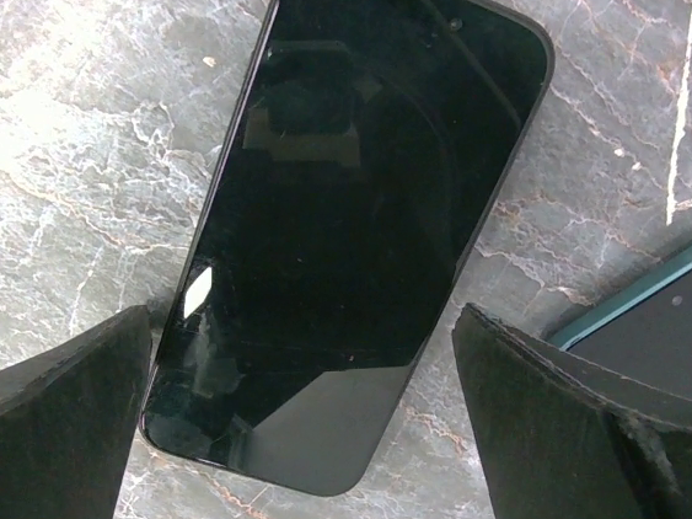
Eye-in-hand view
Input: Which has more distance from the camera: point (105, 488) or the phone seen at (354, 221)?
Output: phone seen at (354, 221)
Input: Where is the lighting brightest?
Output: The light is brightest towards the upper left, where the surface looks washed out.
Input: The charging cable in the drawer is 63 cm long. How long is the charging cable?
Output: 63 cm
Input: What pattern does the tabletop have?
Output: It has a marble-like pattern of pale, branching veins on grey.
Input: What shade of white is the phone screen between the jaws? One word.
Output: Black
